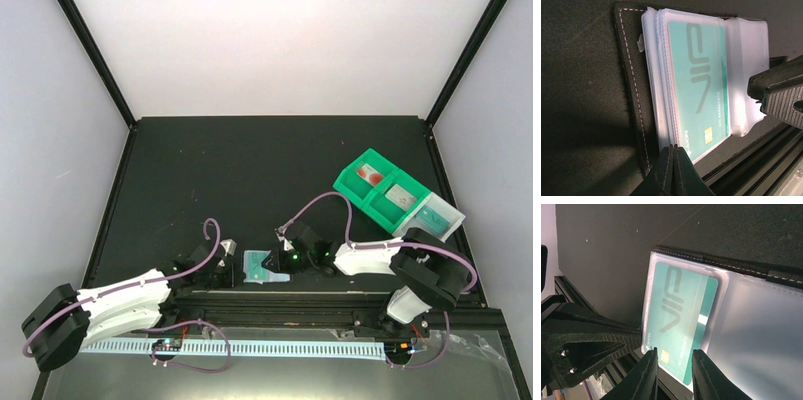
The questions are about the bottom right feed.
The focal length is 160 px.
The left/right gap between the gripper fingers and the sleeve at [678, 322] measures three millimetres right.
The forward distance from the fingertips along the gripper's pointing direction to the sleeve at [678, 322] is twenty-nine millimetres.
